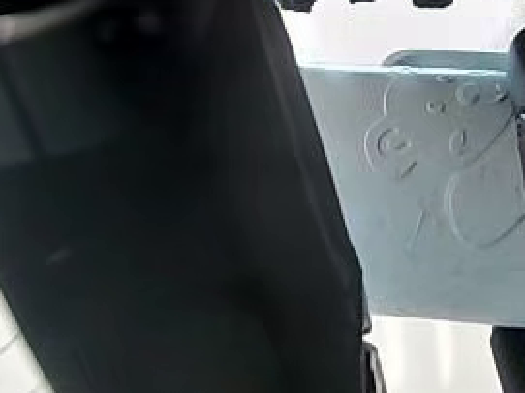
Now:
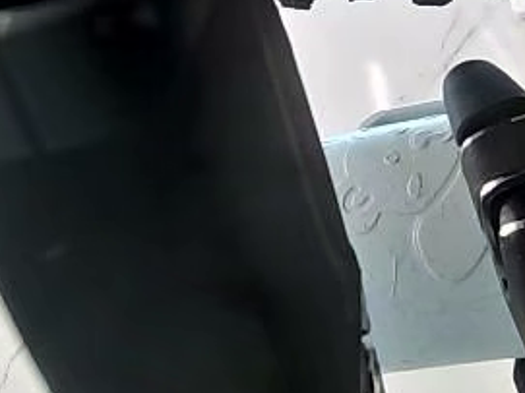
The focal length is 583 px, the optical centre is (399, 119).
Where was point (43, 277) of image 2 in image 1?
on the gripper
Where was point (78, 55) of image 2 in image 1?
on the gripper
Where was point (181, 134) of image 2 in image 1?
on the gripper
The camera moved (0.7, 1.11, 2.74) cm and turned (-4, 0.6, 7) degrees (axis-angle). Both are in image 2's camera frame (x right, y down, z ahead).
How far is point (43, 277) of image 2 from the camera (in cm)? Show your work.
Match in image 1: it moves with the camera, so can't triangulate
Depth ≈ 5.3 cm
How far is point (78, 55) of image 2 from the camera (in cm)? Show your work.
Match in image 1: it moves with the camera, so can't triangulate
Depth ≈ 4.7 cm
